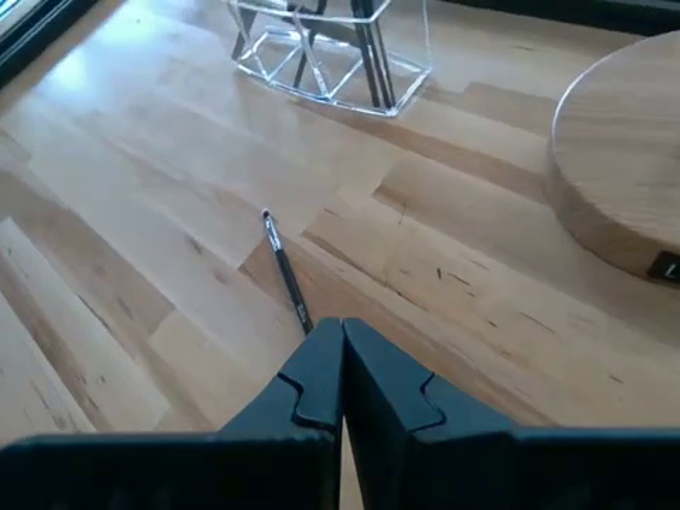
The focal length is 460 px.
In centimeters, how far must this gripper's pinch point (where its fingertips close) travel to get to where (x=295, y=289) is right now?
17.6

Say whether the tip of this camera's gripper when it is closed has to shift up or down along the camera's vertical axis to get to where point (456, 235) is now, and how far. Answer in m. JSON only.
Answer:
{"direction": "up", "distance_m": 0.030}

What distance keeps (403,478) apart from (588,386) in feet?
0.631

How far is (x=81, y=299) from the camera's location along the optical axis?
1.084ft

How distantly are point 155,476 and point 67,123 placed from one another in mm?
521

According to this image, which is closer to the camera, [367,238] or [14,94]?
[367,238]

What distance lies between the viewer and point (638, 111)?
247 mm

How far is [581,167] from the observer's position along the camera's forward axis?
240mm

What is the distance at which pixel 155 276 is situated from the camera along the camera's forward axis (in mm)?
323

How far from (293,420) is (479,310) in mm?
208

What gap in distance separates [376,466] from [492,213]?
0.226 meters

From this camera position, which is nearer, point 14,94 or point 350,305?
point 350,305

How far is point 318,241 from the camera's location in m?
0.301

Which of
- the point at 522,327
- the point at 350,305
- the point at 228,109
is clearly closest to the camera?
the point at 522,327

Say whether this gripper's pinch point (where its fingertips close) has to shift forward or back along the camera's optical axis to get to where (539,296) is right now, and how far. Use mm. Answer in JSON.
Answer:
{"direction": "forward", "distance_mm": 138}

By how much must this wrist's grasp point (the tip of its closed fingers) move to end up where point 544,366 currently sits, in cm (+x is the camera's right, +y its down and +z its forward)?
(9.7, 3.5, 12.1)

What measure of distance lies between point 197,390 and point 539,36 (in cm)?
33.3

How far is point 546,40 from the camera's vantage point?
0.332 m

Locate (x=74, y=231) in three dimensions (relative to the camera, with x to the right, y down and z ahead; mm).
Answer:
(-224, -20, 370)

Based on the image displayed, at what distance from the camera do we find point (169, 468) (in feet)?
0.110

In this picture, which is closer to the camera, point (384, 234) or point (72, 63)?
point (384, 234)

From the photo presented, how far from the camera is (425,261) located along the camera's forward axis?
274 millimetres

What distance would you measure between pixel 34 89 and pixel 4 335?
32.5 centimetres

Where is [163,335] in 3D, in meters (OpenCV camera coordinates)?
(-0.117, 0.053, 0.296)

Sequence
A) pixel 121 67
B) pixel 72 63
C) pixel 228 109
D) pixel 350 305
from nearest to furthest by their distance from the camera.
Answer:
1. pixel 350 305
2. pixel 228 109
3. pixel 121 67
4. pixel 72 63

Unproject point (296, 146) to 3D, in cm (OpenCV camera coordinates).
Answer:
(-3.3, -8.2, 34.7)

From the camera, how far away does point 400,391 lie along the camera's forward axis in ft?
0.230
